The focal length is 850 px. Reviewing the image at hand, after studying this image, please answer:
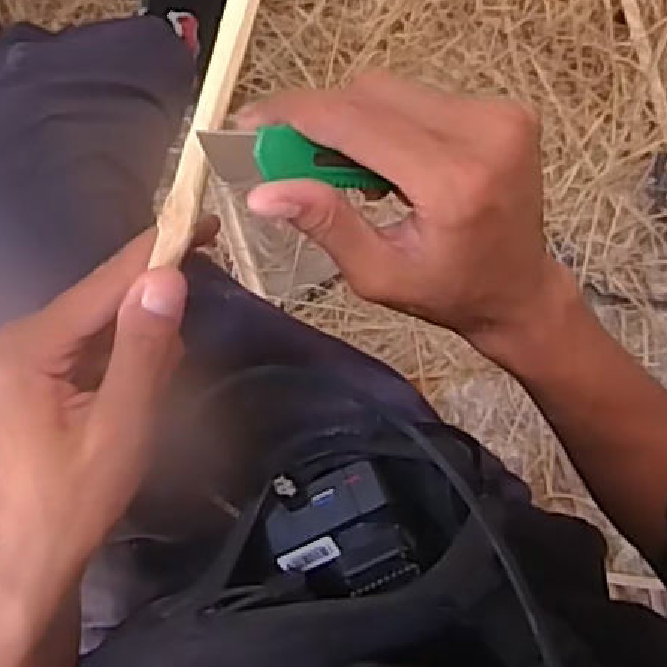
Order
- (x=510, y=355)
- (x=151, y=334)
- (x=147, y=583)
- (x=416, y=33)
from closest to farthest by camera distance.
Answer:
1. (x=151, y=334)
2. (x=510, y=355)
3. (x=147, y=583)
4. (x=416, y=33)

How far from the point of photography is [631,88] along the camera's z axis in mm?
945

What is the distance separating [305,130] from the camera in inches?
11.94

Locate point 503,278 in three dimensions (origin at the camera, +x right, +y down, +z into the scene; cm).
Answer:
(6.7, -2.1, 34.0)

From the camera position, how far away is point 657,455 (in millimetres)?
441

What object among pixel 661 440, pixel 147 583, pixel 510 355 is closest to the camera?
pixel 510 355

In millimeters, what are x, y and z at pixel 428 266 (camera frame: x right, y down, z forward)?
(36, -25, 328)

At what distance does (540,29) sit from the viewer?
93.7 cm

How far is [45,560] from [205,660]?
4.54 inches

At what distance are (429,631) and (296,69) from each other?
66.3 centimetres

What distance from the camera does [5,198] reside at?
0.408 metres

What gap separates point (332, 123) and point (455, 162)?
1.78 inches

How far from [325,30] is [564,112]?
0.276m

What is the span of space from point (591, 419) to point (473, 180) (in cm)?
16.3

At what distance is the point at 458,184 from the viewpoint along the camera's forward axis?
0.302 m

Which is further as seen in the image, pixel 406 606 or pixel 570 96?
pixel 570 96

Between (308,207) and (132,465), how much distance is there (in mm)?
117

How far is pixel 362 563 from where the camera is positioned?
0.432 meters

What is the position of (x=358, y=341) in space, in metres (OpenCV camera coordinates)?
(0.027, 0.010, 0.960)

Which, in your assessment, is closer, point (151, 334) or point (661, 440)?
point (151, 334)

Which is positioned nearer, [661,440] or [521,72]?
[661,440]

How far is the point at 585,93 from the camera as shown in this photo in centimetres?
95.2

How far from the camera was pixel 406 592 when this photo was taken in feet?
1.284
